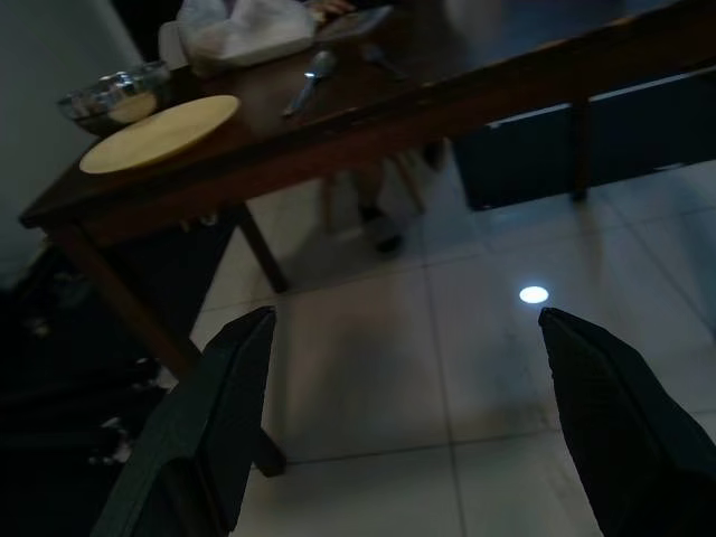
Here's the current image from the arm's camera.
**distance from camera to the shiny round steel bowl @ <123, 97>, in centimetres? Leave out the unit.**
67.8

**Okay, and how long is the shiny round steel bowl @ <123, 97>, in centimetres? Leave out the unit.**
16.1

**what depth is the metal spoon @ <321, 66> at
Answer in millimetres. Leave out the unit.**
648

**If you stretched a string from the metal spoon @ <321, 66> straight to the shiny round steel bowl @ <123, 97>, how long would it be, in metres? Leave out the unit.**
0.305

